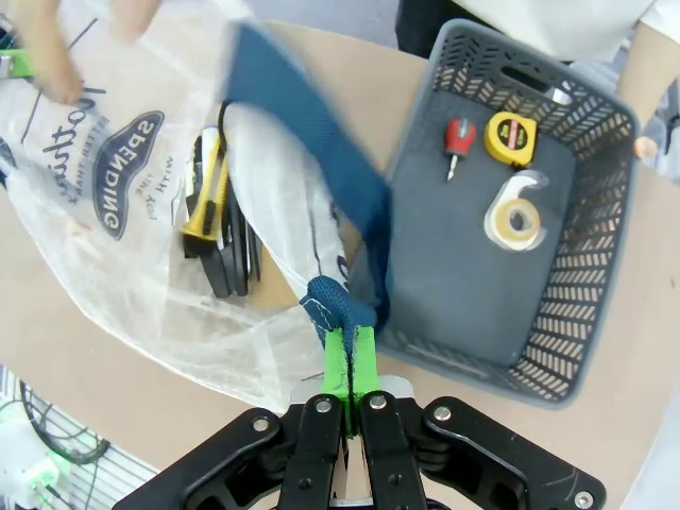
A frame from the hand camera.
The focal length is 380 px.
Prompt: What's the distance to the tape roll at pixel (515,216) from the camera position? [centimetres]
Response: The camera's distance to the tape roll at pixel (515,216) comes out to 40.8 centimeters.

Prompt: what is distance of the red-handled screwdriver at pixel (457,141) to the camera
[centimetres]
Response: From the lens, the red-handled screwdriver at pixel (457,141) is about 39.8 centimeters away.

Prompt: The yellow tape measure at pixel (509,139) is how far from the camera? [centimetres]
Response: The yellow tape measure at pixel (509,139) sits 39.7 centimeters from the camera.

